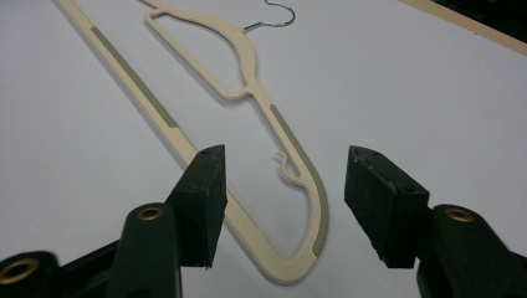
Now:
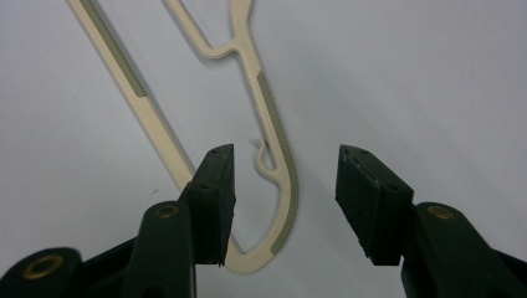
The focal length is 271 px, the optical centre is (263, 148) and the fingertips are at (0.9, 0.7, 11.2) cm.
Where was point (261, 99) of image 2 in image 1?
[276, 123]
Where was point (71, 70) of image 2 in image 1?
[107, 113]
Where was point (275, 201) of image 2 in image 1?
[305, 205]
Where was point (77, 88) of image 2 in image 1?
[112, 126]
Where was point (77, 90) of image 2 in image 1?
[112, 127]
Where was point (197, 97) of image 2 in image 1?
[220, 127]
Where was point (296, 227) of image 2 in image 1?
[331, 229]
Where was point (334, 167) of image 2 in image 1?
[344, 167]
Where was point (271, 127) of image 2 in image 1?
[289, 142]
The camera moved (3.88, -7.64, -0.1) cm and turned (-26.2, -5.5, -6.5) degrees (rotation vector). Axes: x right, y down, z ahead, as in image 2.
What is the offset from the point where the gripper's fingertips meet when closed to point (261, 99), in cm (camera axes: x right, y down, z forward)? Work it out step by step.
In image 1: (276, 123)
Lens distortion: small
Corrected for the turn = (276, 123) rotated by (26.2, 5.5, 6.5) degrees = (318, -15)
Parallax in y = -15 - 99 = -114 px
Pixels from centre = -15 - 148 = -163 px
Depth = (focal length · move down - pixels from centre · move ahead) / parallax = (271 · (-7.64) - (-163) · (-0.1)) / (-114) = (-2070.44 - 16.3) / (-114) = -2086.74 / (-114) = 18.3 cm
Right of the camera = (x - centre x) · depth / focal length = (261 - 263) · 18.3 / 271 = -0.1 cm
Down from the camera = (y - centre y) · depth / focal length = (99 - 148) · 18.3 / 271 = -3.3 cm
Offset = (right, down, depth) - fingertips = (-0.1, -3.3, 18.3) - (0.9, 0.7, 11.2) = (-1.0, -4.0, 7.1) cm
Would closing now pinch that exact spot? no
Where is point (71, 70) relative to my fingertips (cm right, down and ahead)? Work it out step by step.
In image 1: (107, 113)
Lens distortion: small
Corrected for the turn = (107, 113) rotated by (26.2, 5.5, 6.5) degrees = (126, -46)
Parallax in y = -46 - 70 = -116 px
Pixels from centre = -46 - 148 = -194 px
Depth = (focal length · move down - pixels from centre · move ahead) / parallax = (271 · (-7.64) - (-194) · (-0.1)) / (-116) = (-2070.44 - 19.4) / (-116) = -2089.84 / (-116) = 18.0 cm
Right of the camera ≈ -12.9 cm
Down from the camera ≈ -5.3 cm
Offset = (right, down, depth) - fingertips = (-12.9, -5.3, 18.0) - (0.9, 0.7, 11.2) = (-13.8, -6.0, 6.8) cm
Would closing now pinch that exact spot? no
